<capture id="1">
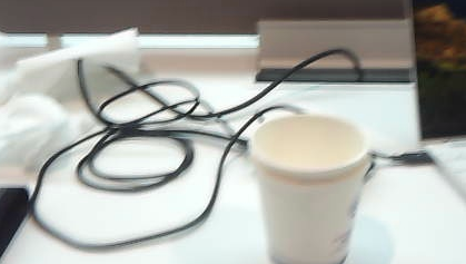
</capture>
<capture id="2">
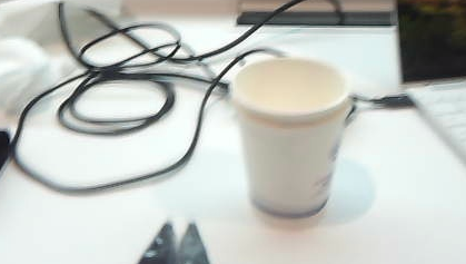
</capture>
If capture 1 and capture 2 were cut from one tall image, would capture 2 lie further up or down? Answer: Down
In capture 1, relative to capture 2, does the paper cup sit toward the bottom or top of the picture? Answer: Bottom
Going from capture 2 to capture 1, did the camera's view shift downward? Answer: No
